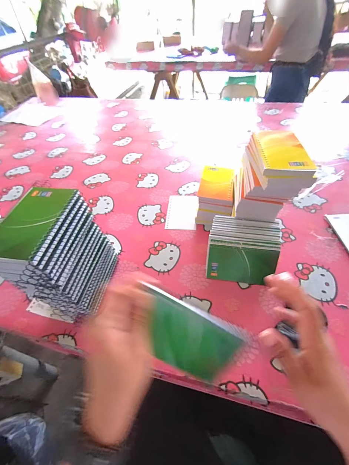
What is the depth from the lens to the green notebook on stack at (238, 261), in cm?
42.9
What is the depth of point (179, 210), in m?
0.581
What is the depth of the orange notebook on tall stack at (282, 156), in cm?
37.9
